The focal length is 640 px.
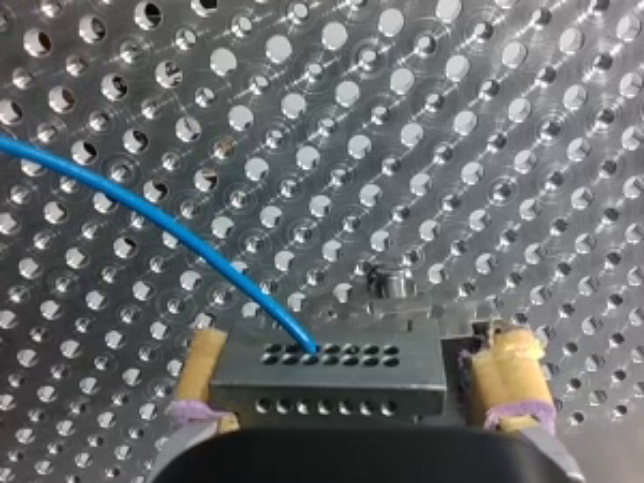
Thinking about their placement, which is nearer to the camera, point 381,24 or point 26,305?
point 381,24

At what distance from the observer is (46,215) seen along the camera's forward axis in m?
0.254

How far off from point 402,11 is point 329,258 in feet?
0.317

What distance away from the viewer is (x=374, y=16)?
221mm

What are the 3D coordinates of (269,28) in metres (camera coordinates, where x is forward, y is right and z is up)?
(0.224, -0.018, 0.072)

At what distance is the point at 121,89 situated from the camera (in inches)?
9.27

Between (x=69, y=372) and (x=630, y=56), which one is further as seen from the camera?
(x=69, y=372)

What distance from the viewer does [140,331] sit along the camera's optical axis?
0.278 metres

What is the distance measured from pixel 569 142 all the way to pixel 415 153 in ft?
0.189

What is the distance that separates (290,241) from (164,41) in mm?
85

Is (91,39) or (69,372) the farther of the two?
(69,372)

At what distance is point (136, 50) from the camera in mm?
231

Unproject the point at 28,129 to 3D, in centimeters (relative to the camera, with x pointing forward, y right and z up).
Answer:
(24.0, -10.5, 4.0)

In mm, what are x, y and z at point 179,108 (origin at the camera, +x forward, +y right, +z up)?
(236, -51, 48)

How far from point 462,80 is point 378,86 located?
0.098 feet

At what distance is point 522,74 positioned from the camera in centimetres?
22.8

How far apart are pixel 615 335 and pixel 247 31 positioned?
0.643 ft

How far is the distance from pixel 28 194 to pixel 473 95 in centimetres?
16.9

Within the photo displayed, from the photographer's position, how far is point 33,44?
0.228 metres

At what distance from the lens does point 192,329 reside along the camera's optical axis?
0.910 feet

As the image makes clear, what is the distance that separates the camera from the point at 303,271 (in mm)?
263
